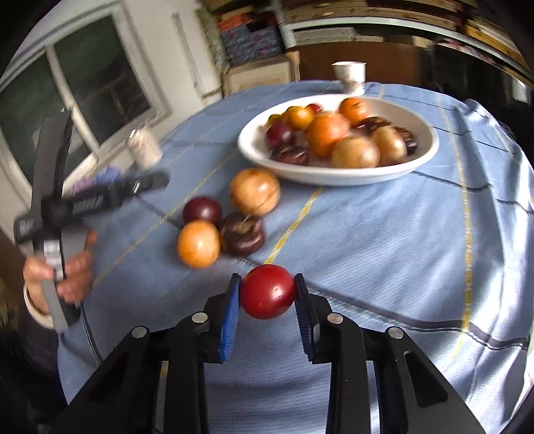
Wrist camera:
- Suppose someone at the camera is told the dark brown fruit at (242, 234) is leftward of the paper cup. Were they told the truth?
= yes
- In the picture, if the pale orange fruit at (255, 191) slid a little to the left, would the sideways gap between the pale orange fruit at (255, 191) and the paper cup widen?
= yes
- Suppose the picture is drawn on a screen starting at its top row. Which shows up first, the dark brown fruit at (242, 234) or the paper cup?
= the paper cup
